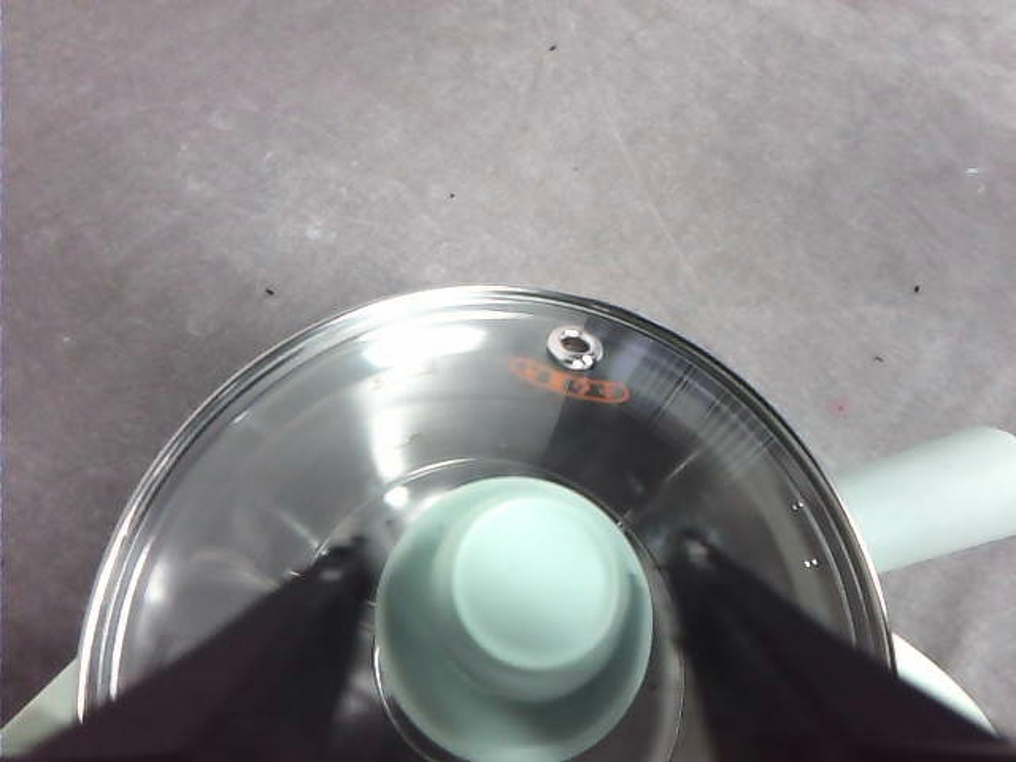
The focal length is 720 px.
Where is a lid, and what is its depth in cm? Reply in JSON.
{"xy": [513, 396], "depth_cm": 18.4}
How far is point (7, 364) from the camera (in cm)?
30.5
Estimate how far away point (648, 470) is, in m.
0.184
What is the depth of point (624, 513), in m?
0.186
